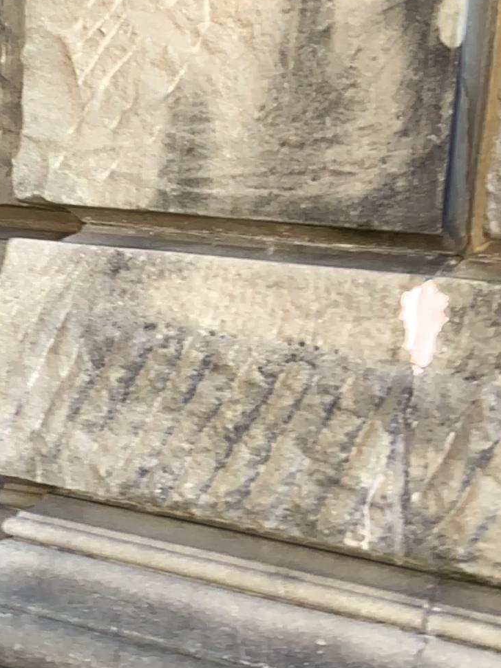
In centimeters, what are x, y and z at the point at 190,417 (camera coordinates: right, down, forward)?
(-10, 14, 187)

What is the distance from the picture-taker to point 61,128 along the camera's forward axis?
1.97 meters

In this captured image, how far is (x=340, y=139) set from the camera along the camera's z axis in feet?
5.84

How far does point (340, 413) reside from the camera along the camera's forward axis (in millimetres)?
1781

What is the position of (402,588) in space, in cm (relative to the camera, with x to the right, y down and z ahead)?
(25, 42, 183)

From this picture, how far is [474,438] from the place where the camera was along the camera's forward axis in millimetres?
1711

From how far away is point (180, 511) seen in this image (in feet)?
6.32

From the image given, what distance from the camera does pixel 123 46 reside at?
6.29 feet

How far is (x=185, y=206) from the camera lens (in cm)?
189

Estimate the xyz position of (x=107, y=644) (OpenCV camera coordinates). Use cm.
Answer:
(-24, 52, 185)

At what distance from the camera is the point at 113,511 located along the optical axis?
2.04 meters

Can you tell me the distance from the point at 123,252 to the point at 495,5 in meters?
0.76

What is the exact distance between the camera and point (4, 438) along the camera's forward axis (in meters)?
1.97
